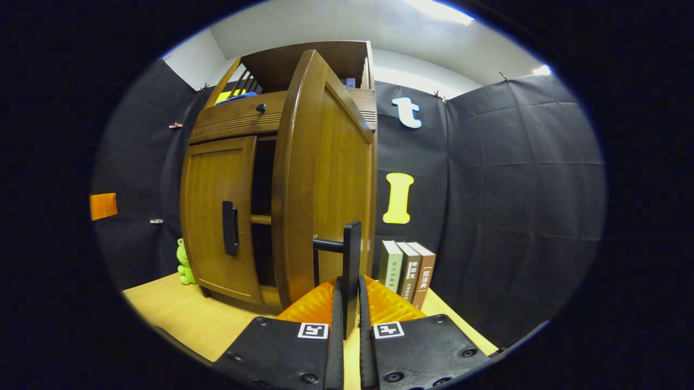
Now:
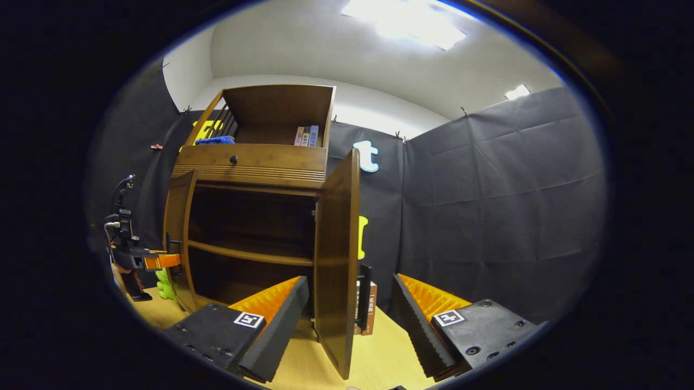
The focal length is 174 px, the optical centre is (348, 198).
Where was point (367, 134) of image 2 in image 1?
[405, 91]
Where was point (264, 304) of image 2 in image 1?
on the gripper
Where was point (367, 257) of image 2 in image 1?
[413, 220]
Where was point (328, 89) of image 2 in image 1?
[362, 43]
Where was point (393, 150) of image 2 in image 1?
[434, 108]
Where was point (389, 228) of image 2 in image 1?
[435, 191]
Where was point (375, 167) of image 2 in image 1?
[418, 123]
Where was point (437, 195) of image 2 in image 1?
[487, 156]
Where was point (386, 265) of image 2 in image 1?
[431, 231]
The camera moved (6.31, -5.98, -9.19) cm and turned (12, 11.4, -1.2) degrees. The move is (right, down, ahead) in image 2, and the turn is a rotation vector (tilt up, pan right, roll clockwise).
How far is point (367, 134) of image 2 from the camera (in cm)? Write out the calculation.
Match in image 1: (405, 91)
Lens distortion: too large to triangulate
Depth ≈ 135.8 cm
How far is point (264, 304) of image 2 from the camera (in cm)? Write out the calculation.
Match in image 1: it moves with the camera, so can't triangulate
Depth ≈ 8.7 cm
